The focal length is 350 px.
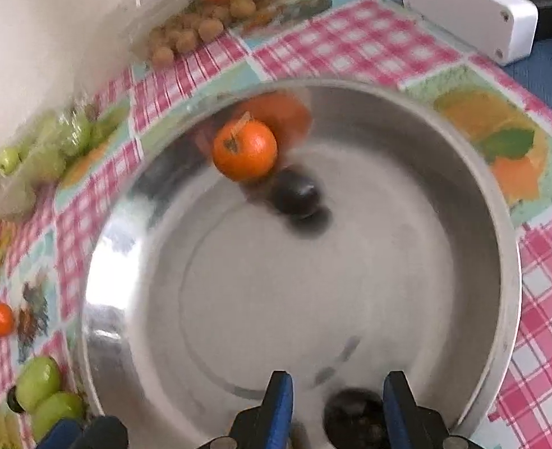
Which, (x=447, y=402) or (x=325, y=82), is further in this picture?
(x=325, y=82)

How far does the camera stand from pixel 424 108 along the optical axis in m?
0.149

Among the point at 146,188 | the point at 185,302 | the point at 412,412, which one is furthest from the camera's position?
the point at 146,188

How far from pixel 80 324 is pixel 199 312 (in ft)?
0.263

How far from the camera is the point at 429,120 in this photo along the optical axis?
14.5 cm

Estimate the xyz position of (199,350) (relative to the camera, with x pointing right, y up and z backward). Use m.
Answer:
(-0.044, -0.067, -0.177)

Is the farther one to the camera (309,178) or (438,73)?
(438,73)

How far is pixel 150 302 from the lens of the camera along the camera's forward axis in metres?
0.205

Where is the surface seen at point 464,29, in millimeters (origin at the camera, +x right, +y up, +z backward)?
(126, 152, -196)

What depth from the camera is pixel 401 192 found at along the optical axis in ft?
0.541

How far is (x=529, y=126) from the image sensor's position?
0.156 m

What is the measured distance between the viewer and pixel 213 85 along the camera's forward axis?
280 millimetres

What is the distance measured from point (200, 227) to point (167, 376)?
3.63 inches

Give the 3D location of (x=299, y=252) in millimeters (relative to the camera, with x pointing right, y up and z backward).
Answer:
(12, -15, -178)

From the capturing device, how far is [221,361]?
169mm

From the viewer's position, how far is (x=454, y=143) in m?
0.134

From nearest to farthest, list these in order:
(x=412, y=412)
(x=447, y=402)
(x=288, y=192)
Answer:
1. (x=412, y=412)
2. (x=447, y=402)
3. (x=288, y=192)

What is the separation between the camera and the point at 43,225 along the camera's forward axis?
32.3 centimetres

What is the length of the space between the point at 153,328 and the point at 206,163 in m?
0.109

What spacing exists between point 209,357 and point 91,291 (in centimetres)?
9.0

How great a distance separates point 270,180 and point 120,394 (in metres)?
0.153

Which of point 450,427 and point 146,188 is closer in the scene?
point 450,427

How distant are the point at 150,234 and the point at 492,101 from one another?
0.233 metres
